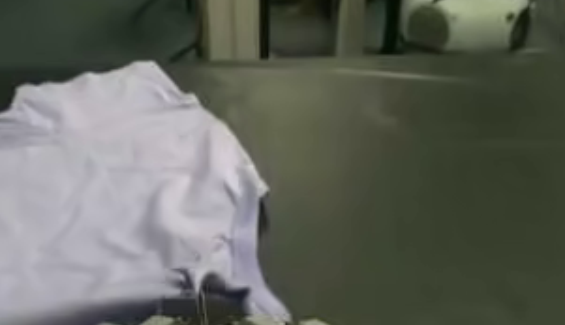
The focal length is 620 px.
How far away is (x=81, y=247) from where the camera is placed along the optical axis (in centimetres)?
38.2

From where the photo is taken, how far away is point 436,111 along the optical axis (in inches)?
22.76

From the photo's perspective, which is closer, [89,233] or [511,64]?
[89,233]

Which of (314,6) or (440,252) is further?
(314,6)

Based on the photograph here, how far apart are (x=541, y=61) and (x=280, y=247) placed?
1.365ft

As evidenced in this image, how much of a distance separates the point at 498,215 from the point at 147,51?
2669mm

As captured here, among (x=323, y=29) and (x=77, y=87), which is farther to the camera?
(x=323, y=29)

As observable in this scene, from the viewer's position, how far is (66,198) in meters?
0.429

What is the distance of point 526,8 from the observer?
280.5 cm

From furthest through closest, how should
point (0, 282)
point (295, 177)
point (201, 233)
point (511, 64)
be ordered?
point (511, 64) > point (295, 177) > point (201, 233) > point (0, 282)

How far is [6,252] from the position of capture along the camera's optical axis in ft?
1.227

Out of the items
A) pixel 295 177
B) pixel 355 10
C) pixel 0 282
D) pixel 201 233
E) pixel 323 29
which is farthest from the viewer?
pixel 323 29

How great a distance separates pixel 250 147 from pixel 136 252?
6.30 inches

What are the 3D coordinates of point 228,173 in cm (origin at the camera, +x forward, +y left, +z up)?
(45.3, 4.1, -0.8)

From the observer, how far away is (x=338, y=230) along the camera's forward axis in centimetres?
42.0

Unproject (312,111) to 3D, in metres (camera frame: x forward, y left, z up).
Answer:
(0.570, -0.024, 0.046)

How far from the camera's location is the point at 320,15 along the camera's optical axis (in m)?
3.376

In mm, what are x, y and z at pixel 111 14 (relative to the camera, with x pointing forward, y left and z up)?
(3425, 979, 852)

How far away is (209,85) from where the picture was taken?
24.07 inches

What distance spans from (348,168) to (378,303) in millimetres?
148

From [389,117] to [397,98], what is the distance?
4.1 centimetres

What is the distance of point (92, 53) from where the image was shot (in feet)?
9.494
